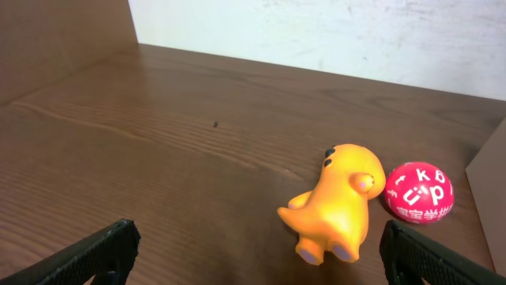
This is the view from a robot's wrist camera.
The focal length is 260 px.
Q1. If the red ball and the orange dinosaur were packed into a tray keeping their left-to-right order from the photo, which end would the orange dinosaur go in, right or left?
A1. left

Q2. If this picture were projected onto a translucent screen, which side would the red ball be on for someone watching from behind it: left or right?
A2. left

